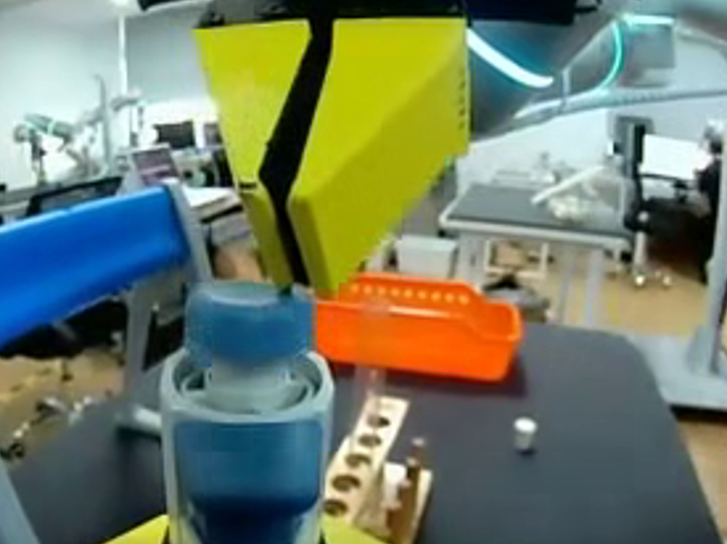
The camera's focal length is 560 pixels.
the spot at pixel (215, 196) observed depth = 245.5 centimeters
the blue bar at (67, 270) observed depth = 33.9 centimeters
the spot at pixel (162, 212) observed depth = 46.2 centimeters
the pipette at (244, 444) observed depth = 8.7 centimeters
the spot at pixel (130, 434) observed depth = 55.1 centimeters
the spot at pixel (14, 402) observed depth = 201.5 centimeters
